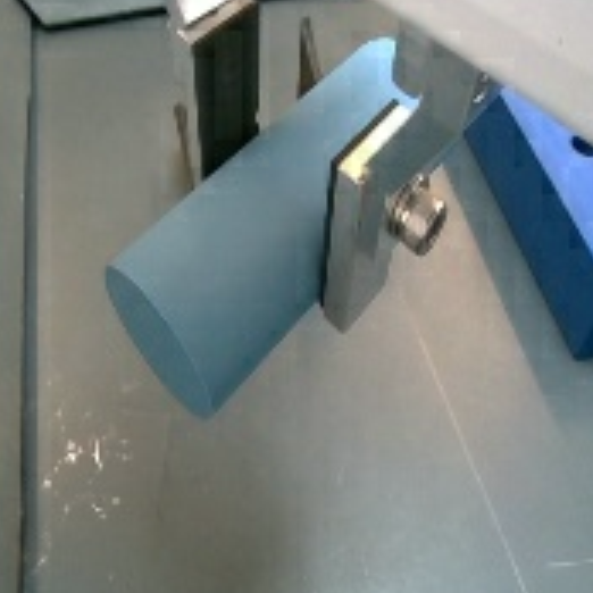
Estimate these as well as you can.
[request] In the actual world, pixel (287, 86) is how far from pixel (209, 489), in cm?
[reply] 29.7 centimeters.
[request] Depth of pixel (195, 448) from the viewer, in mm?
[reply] 301 millimeters.
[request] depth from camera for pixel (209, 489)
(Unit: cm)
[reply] 29.0 centimeters.
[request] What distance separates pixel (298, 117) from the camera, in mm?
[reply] 151 millimeters.
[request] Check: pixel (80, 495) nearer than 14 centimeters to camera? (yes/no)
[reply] No.
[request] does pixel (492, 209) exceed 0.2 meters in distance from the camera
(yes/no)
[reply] Yes.
